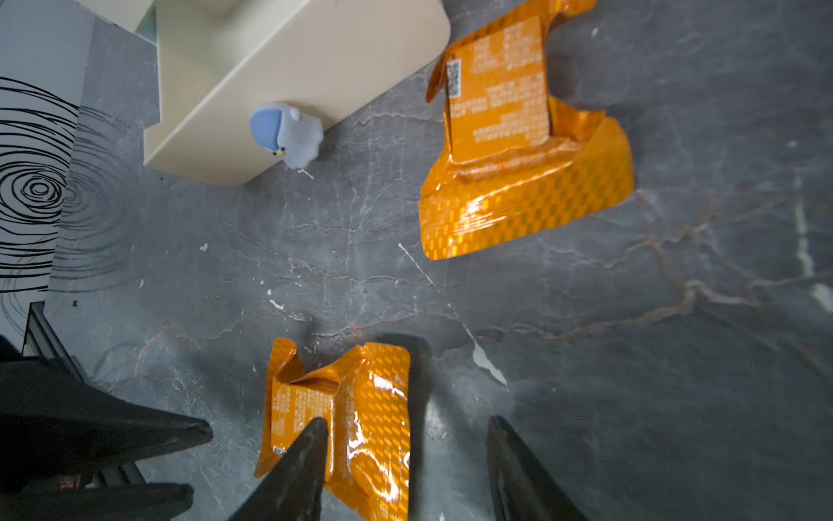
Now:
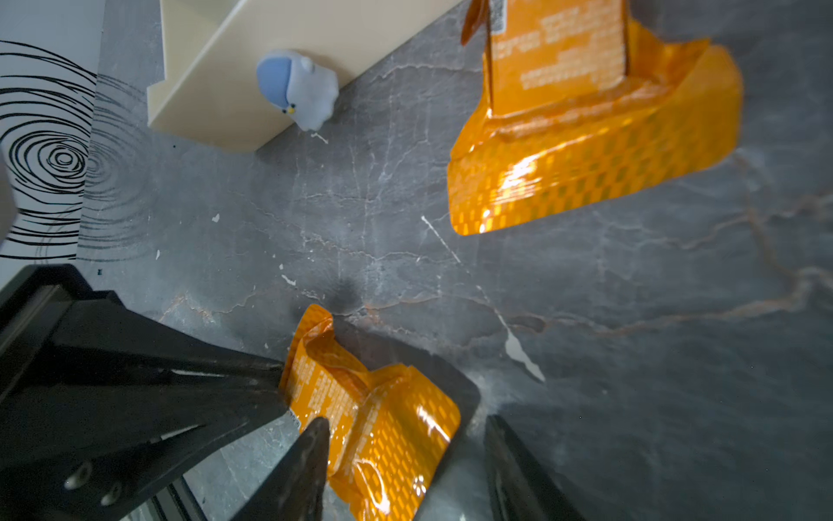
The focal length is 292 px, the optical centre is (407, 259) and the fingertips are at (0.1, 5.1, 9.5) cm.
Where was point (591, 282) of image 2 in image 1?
[538, 297]
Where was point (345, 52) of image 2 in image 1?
[329, 102]
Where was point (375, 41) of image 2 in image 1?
[355, 93]
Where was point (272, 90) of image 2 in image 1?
[264, 136]
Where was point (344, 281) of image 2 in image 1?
[330, 304]
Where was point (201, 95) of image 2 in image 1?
[198, 139]
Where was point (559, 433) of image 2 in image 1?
[520, 429]
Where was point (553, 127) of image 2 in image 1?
[501, 172]
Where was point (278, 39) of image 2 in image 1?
[271, 92]
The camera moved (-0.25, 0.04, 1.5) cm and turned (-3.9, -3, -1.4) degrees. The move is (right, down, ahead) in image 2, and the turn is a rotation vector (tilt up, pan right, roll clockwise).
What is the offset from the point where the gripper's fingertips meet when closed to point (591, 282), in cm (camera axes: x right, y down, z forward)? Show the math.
Match in image 1: (538, 297)
Lens distortion: small
Corrected for the turn = (538, 297) rotated by (3.9, 3, 1.4) degrees = (555, 281)
Shift in x = 555 - 591 = -36 px
Pixels from centre = 555 - 407 = 148 px
Depth = (focal length * move right - pixels from centre * move ahead) / shift = (292 * (-0.25) - 148 * 1.5) / (-36) = (-73 - 222) / (-36) = -295 / (-36) = 8.2 cm
Right of the camera = (x - centre x) * depth / focal length = (591 - 407) * 8.2 / 292 = 5.2 cm
Down from the camera = (y - centre y) * depth / focal length = (282 - 259) * 8.2 / 292 = 0.6 cm
From the fingertips = (right, down, depth) - fingertips = (5.2, 0.6, 8.2) - (0.1, 5.1, 9.5) = (5.1, -4.5, -1.3) cm
Would the fingertips close on that exact spot? no
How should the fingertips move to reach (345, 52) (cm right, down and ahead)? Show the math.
Match in image 1: (329, 102)
Lens distortion: small
Corrected for the turn = (329, 102) rotated by (3.9, 3, 1.4) degrees = (347, 76)
Shift in y = 76 - 52 = 24 px
Pixels from centre = 76 - 259 = -183 px
Depth = (focal length * move down - pixels from centre * move ahead) / shift = (292 * 0.04 - (-183) * 1.5) / 24 = (11.68 - (-274.5)) / 24 = 286.18 / 24 = 11.9 cm
Right of the camera ~ -2.5 cm
Down from the camera ~ -7.9 cm
From the fingertips = (right, down, depth) - fingertips = (-2.5, -7.9, 11.9) - (0.1, 5.1, 9.5) = (-2.6, -13.0, 2.4) cm
Would the fingertips close on that exact spot? no
